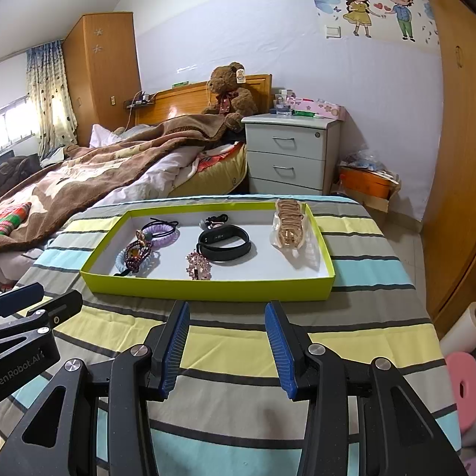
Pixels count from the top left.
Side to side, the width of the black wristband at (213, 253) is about 69 mm.
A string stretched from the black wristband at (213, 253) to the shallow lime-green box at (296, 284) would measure 105 mm.
